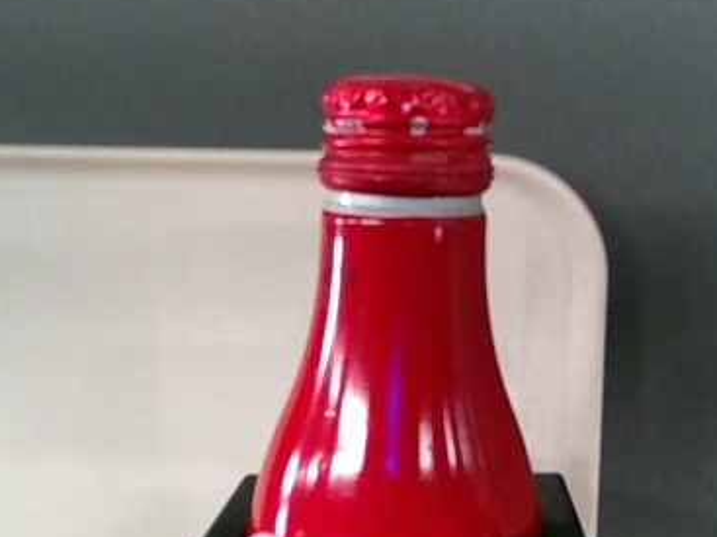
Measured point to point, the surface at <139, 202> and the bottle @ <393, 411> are 0.175m apart.
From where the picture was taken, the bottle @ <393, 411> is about 0.107m away.
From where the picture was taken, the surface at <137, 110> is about 0.261m away.
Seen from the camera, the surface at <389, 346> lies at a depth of 0.108m.
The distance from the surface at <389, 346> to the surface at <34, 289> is 0.194m.
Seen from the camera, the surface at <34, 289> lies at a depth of 0.266m.
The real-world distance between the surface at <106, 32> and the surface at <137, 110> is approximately 0.030m.
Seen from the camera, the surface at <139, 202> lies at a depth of 0.258m.
